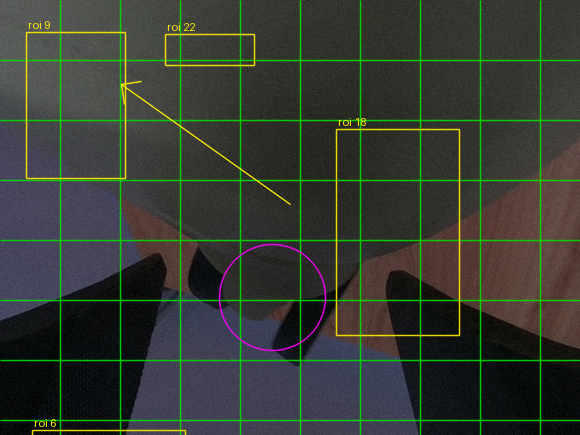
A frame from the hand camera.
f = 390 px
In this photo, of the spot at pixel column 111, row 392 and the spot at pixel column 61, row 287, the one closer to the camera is the spot at pixel column 111, row 392.
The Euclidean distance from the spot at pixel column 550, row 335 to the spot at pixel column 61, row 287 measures 474 mm.
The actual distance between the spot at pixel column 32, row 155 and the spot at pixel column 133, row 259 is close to 190 mm.
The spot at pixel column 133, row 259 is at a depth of 513 mm.
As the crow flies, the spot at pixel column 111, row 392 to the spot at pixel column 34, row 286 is 348 mm.
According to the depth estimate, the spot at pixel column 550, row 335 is 314 mm from the camera.
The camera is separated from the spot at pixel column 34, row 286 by 391 mm.
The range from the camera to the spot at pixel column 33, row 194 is 376 mm.
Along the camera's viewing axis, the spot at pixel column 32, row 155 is 368 mm out.
